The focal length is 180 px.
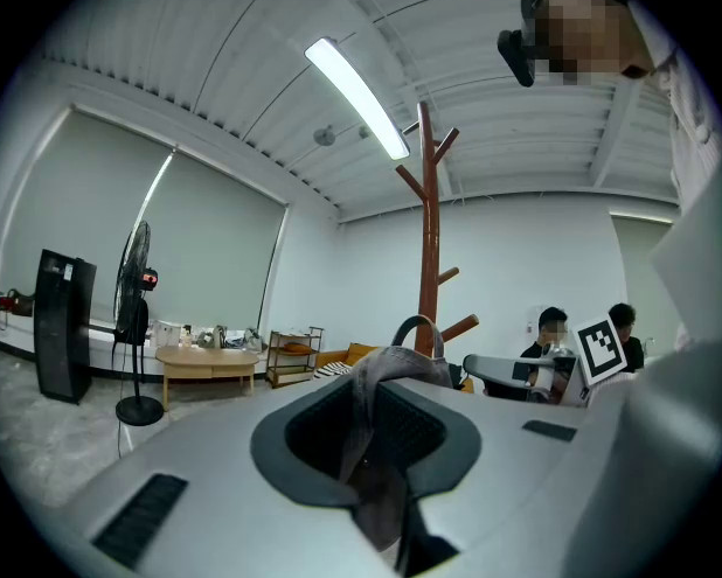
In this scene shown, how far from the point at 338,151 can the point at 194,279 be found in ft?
7.301

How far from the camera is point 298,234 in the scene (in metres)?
2.462

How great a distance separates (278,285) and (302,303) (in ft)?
1.499

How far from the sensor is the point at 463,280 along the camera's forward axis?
1.876 meters

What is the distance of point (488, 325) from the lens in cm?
163.1

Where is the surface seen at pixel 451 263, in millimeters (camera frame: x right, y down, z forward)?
(1094, -312, 1983)

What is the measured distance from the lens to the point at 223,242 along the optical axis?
5.868 ft

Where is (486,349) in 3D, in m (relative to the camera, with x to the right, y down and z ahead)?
(1.335, 0.645, 1.589)

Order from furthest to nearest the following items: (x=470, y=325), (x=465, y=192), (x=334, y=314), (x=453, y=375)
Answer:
1. (x=334, y=314)
2. (x=465, y=192)
3. (x=453, y=375)
4. (x=470, y=325)

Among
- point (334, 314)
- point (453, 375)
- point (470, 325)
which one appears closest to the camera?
point (470, 325)

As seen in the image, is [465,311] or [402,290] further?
[402,290]

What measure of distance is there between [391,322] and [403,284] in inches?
20.87

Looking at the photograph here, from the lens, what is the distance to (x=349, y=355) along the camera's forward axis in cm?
228.0

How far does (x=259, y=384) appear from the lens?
1.847m

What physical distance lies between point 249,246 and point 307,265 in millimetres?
880

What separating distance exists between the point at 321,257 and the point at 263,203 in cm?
120.8

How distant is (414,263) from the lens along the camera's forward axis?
2.256m

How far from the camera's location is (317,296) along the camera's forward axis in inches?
108.80

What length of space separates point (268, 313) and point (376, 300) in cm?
147.6

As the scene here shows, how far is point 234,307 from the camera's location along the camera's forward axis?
1927 mm

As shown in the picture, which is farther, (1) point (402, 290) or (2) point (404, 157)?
(1) point (402, 290)

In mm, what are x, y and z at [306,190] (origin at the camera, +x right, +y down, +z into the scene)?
(-827, -1505, 2424)

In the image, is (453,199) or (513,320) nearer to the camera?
(513,320)
